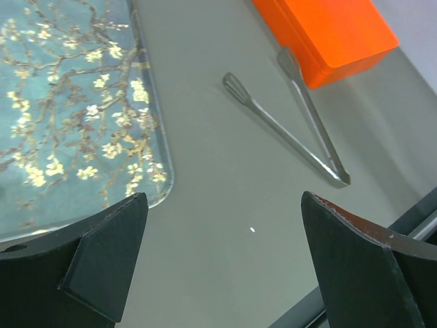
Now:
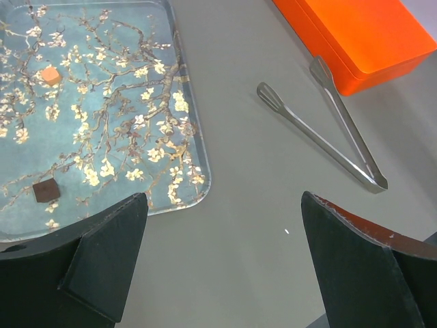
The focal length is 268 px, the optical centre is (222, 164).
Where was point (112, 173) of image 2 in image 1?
[60, 171]
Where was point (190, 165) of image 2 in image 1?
[150, 162]
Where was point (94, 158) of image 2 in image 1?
[39, 154]
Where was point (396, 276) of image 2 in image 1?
on the gripper
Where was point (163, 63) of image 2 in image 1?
[120, 46]
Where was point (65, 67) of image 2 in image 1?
[1, 46]
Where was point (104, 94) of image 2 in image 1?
[50, 80]
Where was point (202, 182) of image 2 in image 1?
[164, 180]
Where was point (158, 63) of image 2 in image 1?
[114, 46]
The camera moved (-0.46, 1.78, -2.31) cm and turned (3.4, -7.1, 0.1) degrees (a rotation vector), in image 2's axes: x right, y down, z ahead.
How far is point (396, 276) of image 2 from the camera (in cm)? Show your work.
Match in image 1: it moves with the camera, so can't triangulate
Estimated depth ≈ 6.7 cm
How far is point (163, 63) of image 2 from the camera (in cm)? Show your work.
Match in image 1: (120, 46)
Lens distortion: small
Corrected for the turn = (120, 46) rotated by (-3.4, 7.1, -0.1) degrees = (158, 69)
Disparity in y = 69 - 63 = 6 px, too small to triangulate
Estimated depth ≈ 48.0 cm
